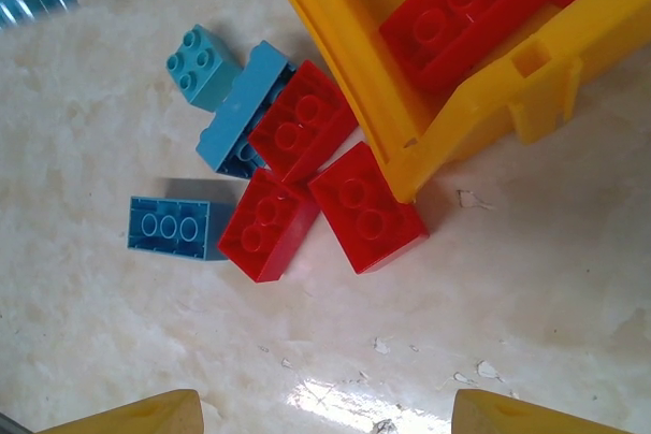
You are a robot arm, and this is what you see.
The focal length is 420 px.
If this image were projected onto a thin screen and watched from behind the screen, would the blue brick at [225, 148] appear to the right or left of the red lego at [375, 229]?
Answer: right
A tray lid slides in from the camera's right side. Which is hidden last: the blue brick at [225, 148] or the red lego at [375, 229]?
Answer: the blue brick
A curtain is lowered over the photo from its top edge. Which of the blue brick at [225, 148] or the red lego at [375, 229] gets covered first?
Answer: the blue brick
